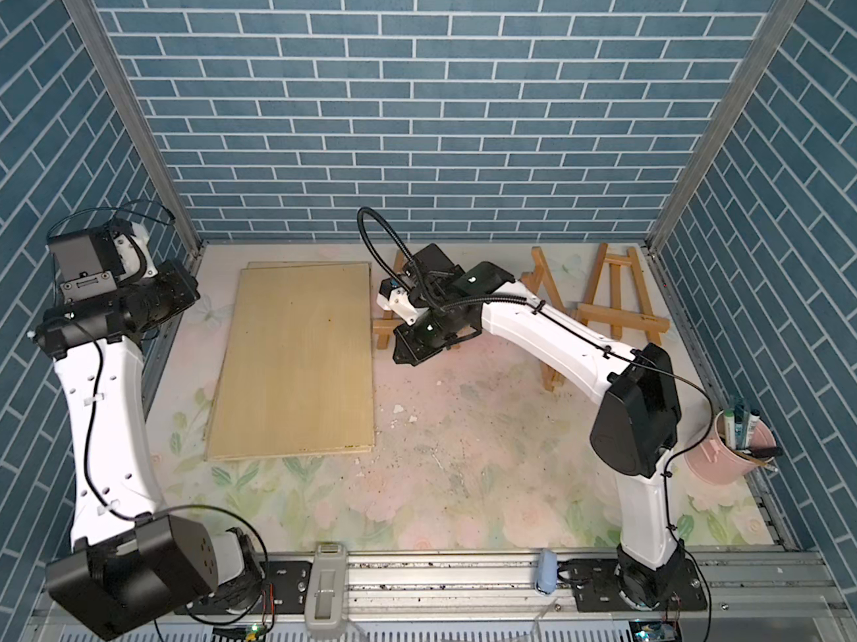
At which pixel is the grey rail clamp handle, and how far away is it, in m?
(327, 571), 0.739 m
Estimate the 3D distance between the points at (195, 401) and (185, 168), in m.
0.524
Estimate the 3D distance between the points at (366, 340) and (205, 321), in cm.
37.0
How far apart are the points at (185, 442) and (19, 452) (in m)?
0.257
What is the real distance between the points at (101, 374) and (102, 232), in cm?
18.8
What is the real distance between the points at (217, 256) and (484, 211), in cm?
67.7
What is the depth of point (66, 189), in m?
0.802
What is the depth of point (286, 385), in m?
0.958
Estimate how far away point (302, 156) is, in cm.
107.5
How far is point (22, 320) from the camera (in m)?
0.713
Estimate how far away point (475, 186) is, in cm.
112.7
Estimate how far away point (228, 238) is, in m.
1.268
